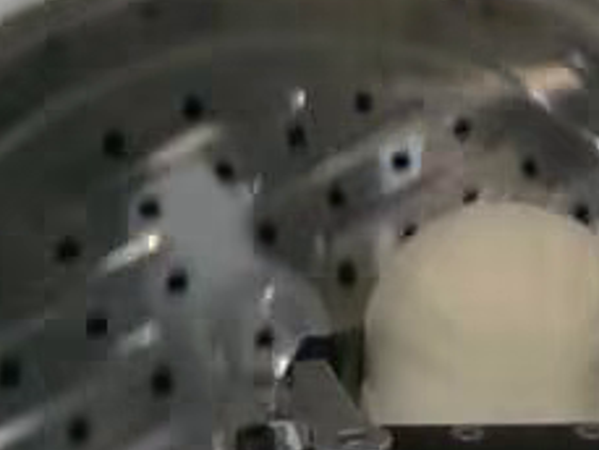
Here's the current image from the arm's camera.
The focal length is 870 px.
camera-to-tray located at (74, 330) minus camera-to-spot at (545, 432), in inches? Just the number.
4.1

Could you work out the distance between the tray located at (74, 330) and the spot at (260, 270), in inches? Just the number.
2.1

Straight-line distance, the spot at (545, 432) to the spot at (192, 330), in inches? Just the number.
5.3

Where along the depth axis is the spot at (71, 202), counting from the camera, in inches? Just the number.
10.6

